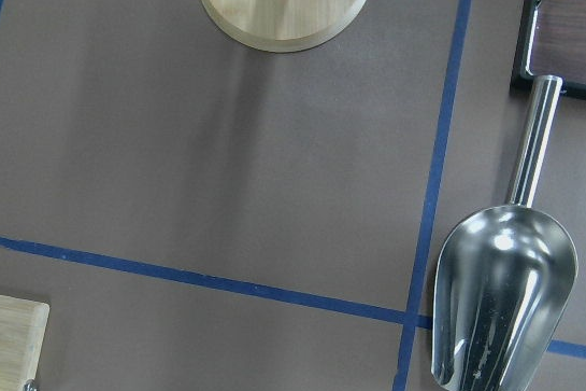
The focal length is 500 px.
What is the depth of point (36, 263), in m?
0.414
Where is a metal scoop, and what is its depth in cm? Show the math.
Position in the image: (505, 276)
Endpoints: (465, 219), (576, 261)
Size in the image = sqrt((576 - 465)^2 + (261 - 219)^2) = 119 px
True size: about 8.2 cm
Depth = focal length * true size / size in the image = 500 * 8.2 / 119 = 34.5 cm
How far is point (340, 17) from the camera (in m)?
0.412
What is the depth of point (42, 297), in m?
0.411
